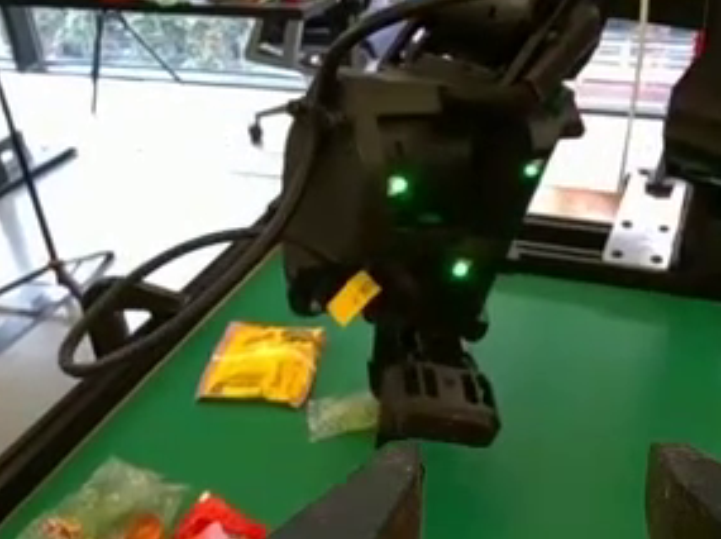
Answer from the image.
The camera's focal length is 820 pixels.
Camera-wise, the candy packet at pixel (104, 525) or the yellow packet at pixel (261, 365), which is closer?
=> The candy packet.
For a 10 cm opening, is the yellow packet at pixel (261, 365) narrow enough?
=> Yes.
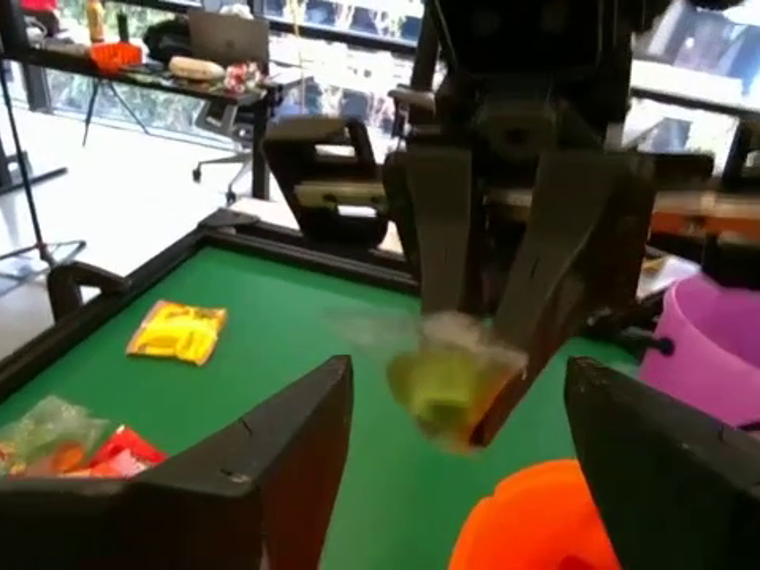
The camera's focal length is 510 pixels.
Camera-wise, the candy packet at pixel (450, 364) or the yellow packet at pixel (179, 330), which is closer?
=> The candy packet.
